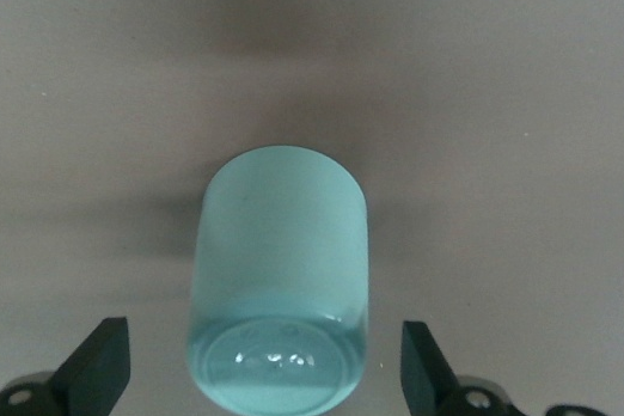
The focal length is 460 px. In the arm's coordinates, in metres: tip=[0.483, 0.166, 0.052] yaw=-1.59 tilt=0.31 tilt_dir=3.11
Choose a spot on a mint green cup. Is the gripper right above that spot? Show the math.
Mint green cup: pixel (280, 275)
Going straight down, the gripper lands at: (270, 331)
Offset right in the image ≈ 0.005 m
Offset up in the image ≈ 0.036 m
Image right, in the arm's axes = (cos(yaw), sin(yaw)) = (cos(-1.59), sin(-1.59)) = (-0.019, -1.000)
Image up, in the arm's axes = (-sin(yaw), cos(yaw)) = (1.000, -0.019)
Move = offset right · image right + offset up · image up = 0.005 · (-0.019, -1.000) + 0.036 · (1.000, -0.019) = (0.036, -0.006) m
Target = tip + move = (0.483, 0.166) + (0.036, -0.006) = (0.519, 0.160) m
Length of the move = √(0.036² + (-0.006)²) = 0.036 m
Lined up (within 0.02 m)? 0.036 ≥ 0.02, so no
